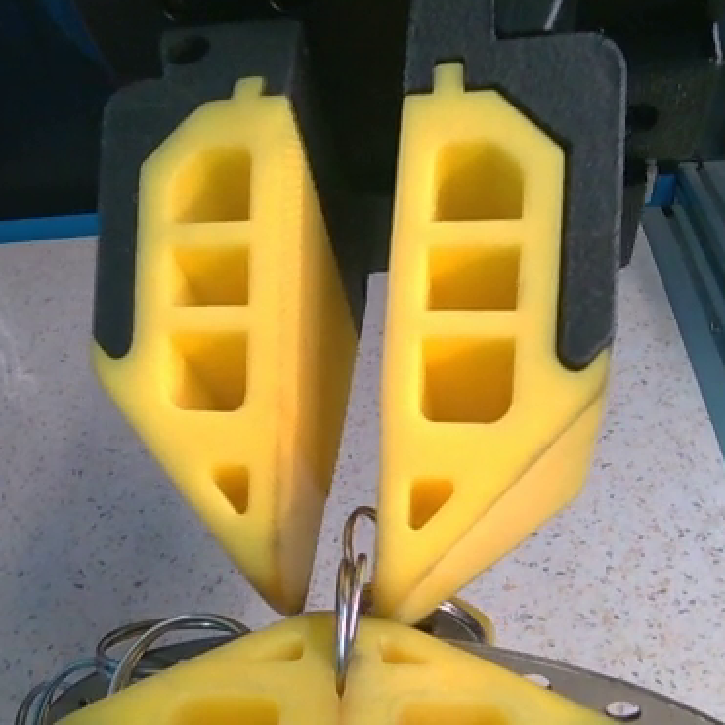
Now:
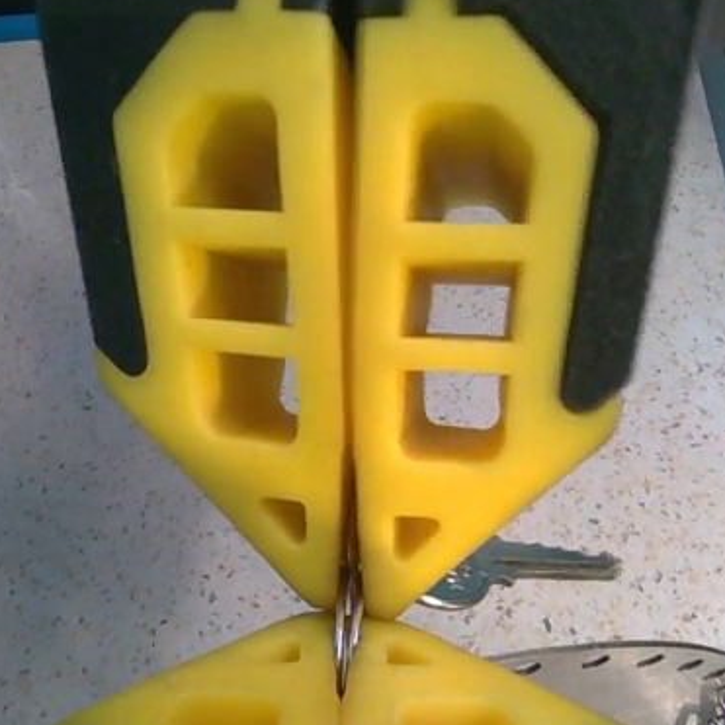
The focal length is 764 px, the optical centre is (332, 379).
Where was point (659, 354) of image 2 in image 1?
[639, 521]
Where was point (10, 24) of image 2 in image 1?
[26, 226]
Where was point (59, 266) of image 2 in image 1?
[58, 447]
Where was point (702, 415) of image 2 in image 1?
[687, 580]
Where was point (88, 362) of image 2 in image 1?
[82, 540]
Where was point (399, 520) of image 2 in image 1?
moved
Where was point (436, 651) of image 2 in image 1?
on the gripper
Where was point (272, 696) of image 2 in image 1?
on the gripper
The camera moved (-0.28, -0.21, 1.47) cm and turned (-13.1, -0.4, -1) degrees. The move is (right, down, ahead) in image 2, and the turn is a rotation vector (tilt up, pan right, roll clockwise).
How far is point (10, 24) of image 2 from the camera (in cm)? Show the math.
Same point in image 1: (26, 226)
Lens distortion: small
Without the rotation = (26, 226) rotated by (13.1, 0.4, 1) degrees = (13, 27)
Shift in x = 13 − 10 = 3 px, too small to triangulate
Estimated depth ≈ 72.1 cm
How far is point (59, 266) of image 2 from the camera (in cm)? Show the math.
Same point in image 1: (58, 447)
Lens distortion: small
Without the rotation = (58, 447) rotated by (13.1, 0.4, 1) degrees = (63, 267)
Shift in x = 63 − 59 = 4 px, too small to triangulate
Estimated depth ≈ 45.7 cm
